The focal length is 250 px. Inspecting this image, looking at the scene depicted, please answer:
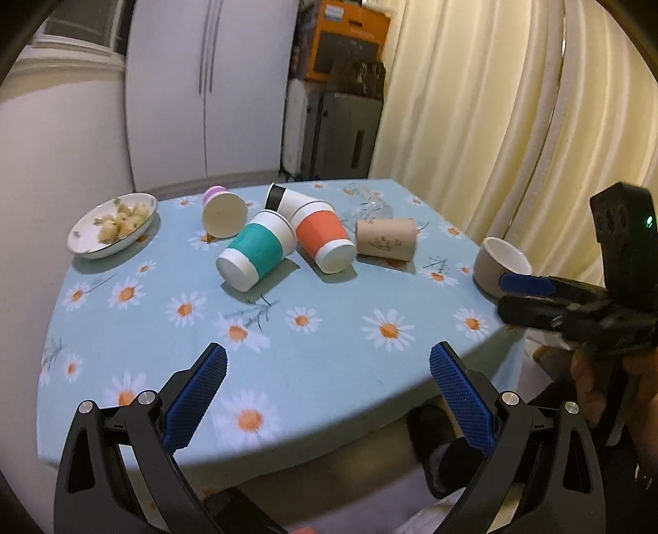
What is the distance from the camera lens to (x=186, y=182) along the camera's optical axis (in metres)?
1.368

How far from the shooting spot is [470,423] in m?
0.067

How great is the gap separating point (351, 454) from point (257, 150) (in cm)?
164.9

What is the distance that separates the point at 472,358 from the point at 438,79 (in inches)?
45.71

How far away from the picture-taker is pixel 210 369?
0.298 feet

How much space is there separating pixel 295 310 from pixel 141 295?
0.693ft

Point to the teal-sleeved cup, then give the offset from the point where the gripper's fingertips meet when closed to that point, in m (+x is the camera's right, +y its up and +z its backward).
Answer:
[256, 255], offset (-0.085, 0.057, -0.154)

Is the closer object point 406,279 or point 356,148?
point 406,279

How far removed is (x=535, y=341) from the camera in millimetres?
771

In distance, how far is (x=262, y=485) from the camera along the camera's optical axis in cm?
41.7

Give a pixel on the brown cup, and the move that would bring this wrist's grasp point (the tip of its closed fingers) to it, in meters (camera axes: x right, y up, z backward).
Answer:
[385,238], offset (0.079, 0.086, -0.227)

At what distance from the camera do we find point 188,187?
1394 mm

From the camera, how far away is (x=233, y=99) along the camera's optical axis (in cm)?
116.1

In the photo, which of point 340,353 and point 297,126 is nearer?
point 340,353

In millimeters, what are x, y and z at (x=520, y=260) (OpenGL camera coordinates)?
(329, 25, -349)

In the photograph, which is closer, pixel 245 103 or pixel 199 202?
pixel 199 202

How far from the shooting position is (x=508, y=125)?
625mm

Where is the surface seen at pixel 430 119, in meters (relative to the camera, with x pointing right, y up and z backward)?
(0.468, 0.725, -0.957)

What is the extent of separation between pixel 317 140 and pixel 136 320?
1.241 meters

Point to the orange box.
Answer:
[347,38]
